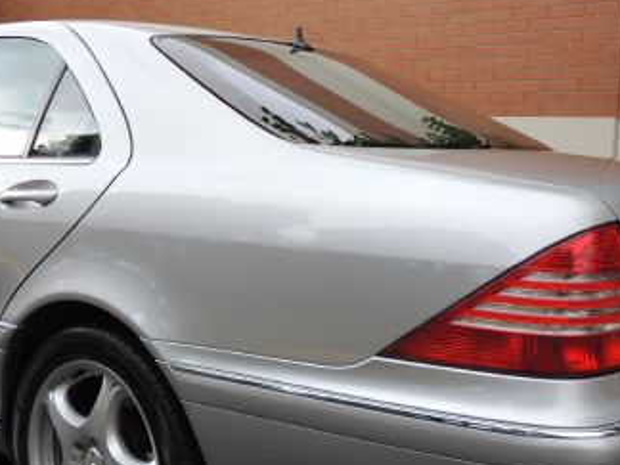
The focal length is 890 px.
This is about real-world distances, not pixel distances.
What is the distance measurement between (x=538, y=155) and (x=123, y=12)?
9.52m

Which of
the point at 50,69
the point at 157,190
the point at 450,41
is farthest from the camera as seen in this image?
the point at 450,41

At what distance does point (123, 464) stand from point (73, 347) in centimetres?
31

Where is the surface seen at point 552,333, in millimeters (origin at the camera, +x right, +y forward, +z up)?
(445, 1707, -186)

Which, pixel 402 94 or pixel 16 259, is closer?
pixel 16 259

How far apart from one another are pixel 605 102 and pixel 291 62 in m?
5.51

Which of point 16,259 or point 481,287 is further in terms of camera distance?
point 16,259

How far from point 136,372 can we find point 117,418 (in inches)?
7.7

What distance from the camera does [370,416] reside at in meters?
1.77

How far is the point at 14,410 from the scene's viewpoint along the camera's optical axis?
241 centimetres

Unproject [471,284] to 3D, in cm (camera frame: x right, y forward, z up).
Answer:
(30, 172, -10)

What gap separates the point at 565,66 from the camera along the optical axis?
7.75 meters

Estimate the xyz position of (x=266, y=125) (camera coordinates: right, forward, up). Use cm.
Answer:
(-11, 215, 26)

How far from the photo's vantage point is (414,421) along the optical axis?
1735 millimetres

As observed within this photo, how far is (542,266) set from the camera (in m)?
1.70

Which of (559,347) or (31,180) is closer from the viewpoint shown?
(559,347)

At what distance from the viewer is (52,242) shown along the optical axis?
229cm

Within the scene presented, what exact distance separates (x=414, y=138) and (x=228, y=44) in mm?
670

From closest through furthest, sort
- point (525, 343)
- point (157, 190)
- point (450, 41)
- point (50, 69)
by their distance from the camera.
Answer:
point (525, 343) < point (157, 190) < point (50, 69) < point (450, 41)

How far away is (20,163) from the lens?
2486mm

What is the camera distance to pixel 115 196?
2.20 metres

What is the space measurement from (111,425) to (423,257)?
0.94 metres

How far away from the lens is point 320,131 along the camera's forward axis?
2184 millimetres
